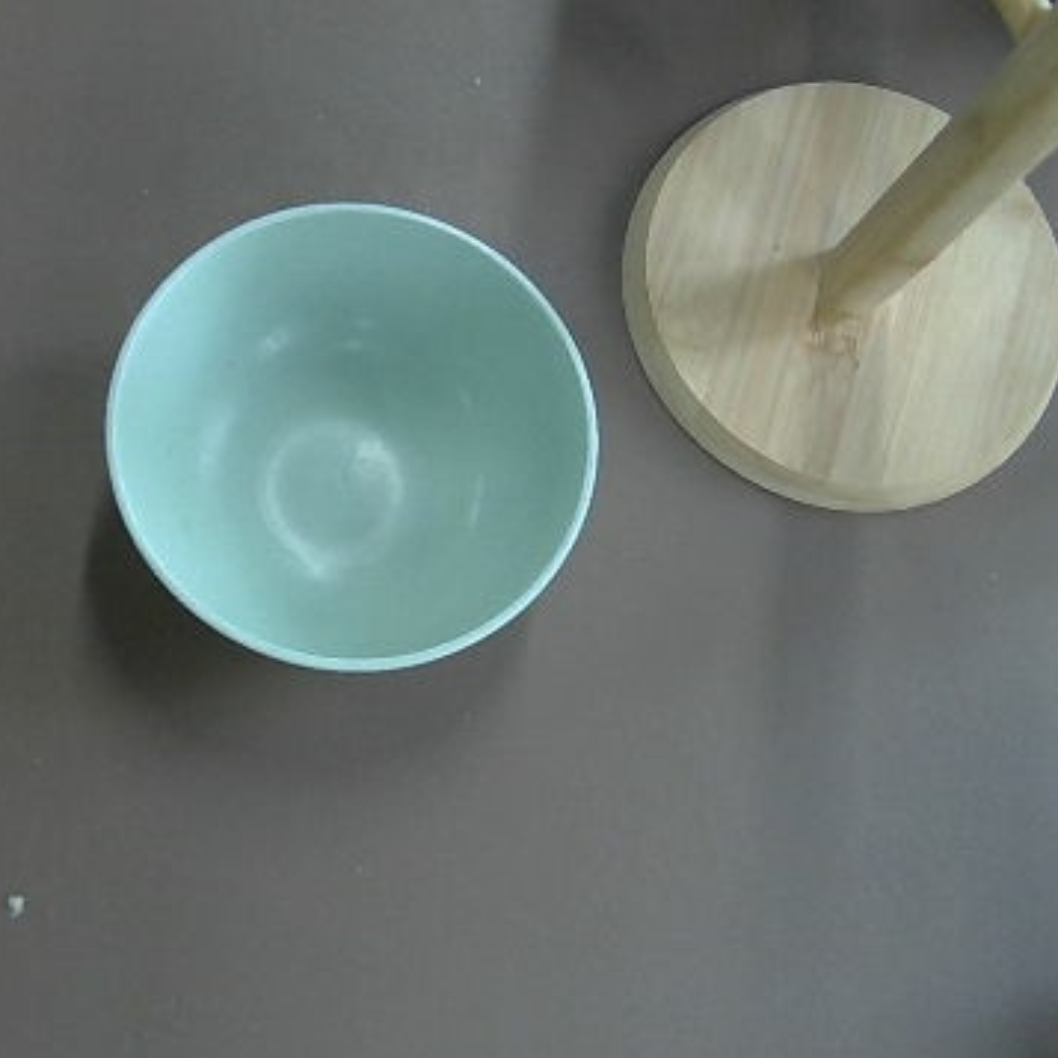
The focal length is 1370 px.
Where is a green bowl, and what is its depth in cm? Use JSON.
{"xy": [357, 410], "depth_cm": 41.8}
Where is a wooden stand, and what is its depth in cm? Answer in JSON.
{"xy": [843, 271], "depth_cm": 42.9}
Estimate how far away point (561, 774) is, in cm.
41.2
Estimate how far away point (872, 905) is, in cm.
41.1
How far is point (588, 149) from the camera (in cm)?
46.3
